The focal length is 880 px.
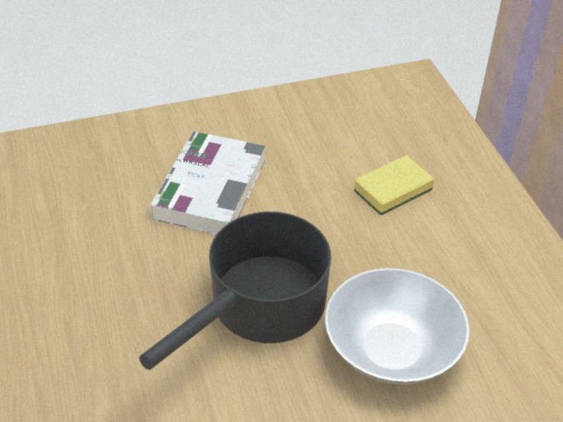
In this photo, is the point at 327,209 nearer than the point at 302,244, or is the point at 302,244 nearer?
the point at 302,244

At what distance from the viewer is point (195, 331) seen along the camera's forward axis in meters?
1.12

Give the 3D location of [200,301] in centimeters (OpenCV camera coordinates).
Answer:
(-11.8, 13.3, 128.4)

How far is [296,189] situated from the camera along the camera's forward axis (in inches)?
57.42

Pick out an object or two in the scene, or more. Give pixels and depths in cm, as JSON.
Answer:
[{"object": "book", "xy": [209, 182], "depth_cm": 141.8}, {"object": "pot", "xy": [260, 271], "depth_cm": 132.3}, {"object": "bowl", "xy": [396, 326], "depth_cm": 125.4}, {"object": "sponge", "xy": [393, 185], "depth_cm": 142.9}]

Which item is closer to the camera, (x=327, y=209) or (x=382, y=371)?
(x=382, y=371)

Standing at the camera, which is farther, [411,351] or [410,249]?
[410,249]

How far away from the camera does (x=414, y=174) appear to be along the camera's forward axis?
4.754ft

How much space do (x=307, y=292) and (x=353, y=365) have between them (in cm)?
11.4

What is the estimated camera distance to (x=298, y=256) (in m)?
1.33

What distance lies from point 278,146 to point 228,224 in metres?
0.31

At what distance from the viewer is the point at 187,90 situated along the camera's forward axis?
2641 millimetres

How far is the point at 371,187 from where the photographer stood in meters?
1.42

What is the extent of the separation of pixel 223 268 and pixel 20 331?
12.00 inches

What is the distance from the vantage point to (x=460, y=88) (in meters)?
2.67

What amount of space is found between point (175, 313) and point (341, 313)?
0.24 metres

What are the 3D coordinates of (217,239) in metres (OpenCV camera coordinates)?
(-0.091, 0.041, 1.251)

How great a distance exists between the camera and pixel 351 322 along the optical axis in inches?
48.98
